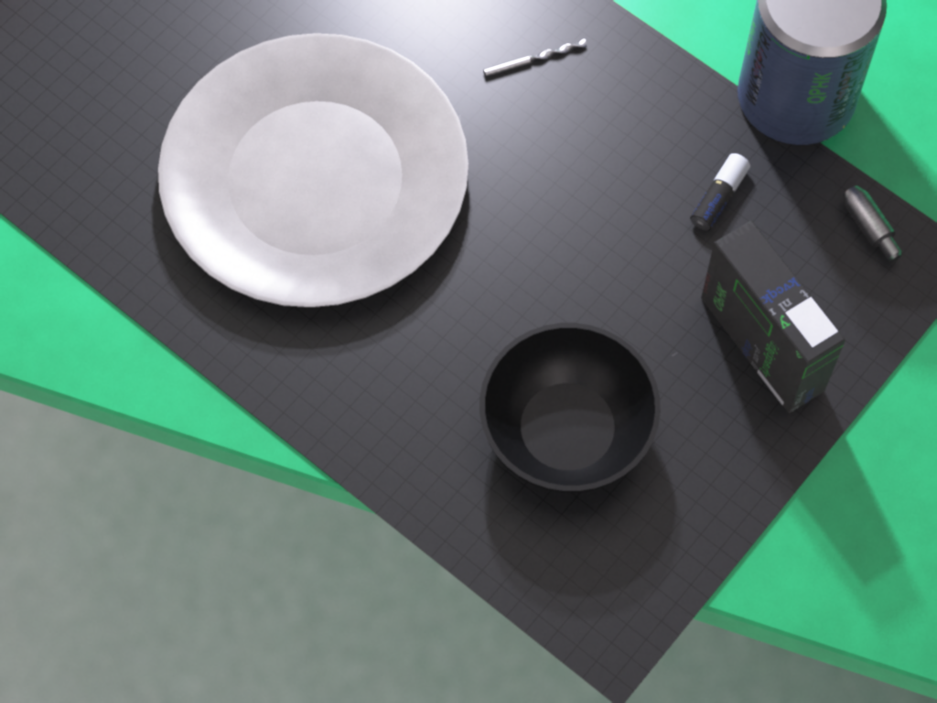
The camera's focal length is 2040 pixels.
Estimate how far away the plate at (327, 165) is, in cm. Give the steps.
Actual size ≈ 18.6 cm
Edges: (163, 207), (462, 132)
Size in the image = sqrt((462 - 163)^2 + (207 - 132)^2) = 308 px
Distance from the camera = focal length * actual size / size in the image = 2040 * 18.6 / 308 = 123.2 cm
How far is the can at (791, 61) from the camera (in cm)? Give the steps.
Actual size ≈ 7.2 cm
Edges: (744, 51), (865, 78)
Size in the image = sqrt((865 - 744)^2 + (78 - 51)^2) = 124 px
Distance from the camera = focal length * actual size / size in the image = 2040 * 7.2 / 124 = 118.5 cm
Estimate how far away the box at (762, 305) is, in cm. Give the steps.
Actual size ≈ 10.9 cm
Edges: (714, 242), (825, 387)
Size in the image = sqrt((825 - 714)^2 + (387 - 242)^2) = 183 px
Distance from the camera = focal length * actual size / size in the image = 2040 * 10.9 / 183 = 121.5 cm
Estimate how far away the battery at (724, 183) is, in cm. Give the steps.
Actual size ≈ 5.3 cm
Edges: (697, 227), (742, 157)
Size in the image = sqrt((742 - 697)^2 + (227 - 157)^2) = 83 px
Distance from the camera = focal length * actual size / size in the image = 2040 * 5.3 / 83 = 130.3 cm
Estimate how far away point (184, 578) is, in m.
2.038
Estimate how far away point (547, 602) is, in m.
1.142
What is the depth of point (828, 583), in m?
1.147
